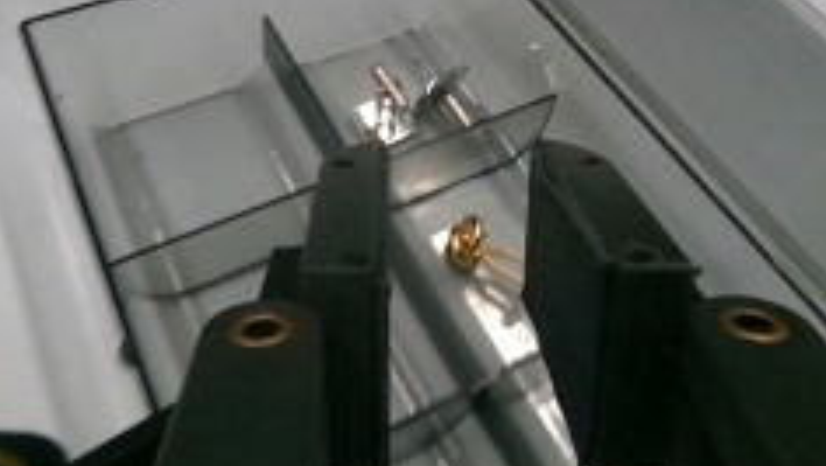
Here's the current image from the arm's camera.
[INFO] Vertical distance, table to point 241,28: 1.0 in
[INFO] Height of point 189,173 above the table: 0.0 in
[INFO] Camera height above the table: 6.9 in
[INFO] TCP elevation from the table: 3.3 in
